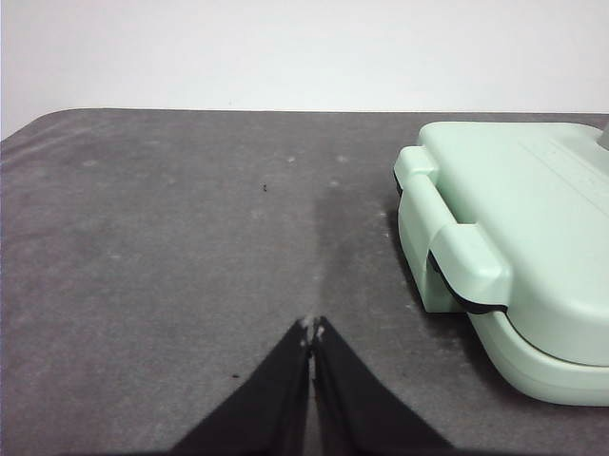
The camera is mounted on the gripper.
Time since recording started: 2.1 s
From the camera, how far is the flat griddle cover near column 519, row 228 in centimeters? Round it. Answer: about 24 centimeters
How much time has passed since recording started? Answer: 2.1 seconds have passed since recording started.
Where along the depth axis is point column 4, row 128, counting from the camera in centimeters? Round it. Answer: about 69 centimeters
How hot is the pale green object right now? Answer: I can't tell its temperature from the photo.
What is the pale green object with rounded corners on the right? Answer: It looks like a closed countertop appliance with a handle on its front.
how far away is point column 6, row 72 from the camera in this shot
Report lengths in centimeters. Round it. Answer: about 64 centimeters
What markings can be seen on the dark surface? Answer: Small dark specks
Tell me how far into the scene point column 174, row 224 sits, measured from the camera. Report lengths in centimeters. Round it. Answer: about 39 centimeters
